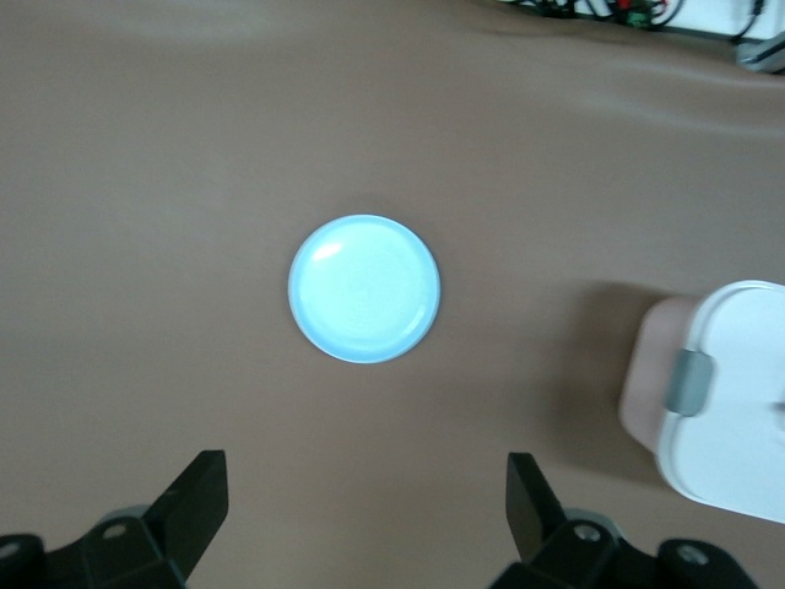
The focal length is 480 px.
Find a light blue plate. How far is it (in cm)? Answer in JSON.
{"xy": [364, 288], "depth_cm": 61.0}
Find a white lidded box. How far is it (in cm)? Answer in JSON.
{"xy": [735, 384], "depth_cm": 48.0}
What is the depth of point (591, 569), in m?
0.09
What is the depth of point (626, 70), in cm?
61.0
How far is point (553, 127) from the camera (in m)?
0.61
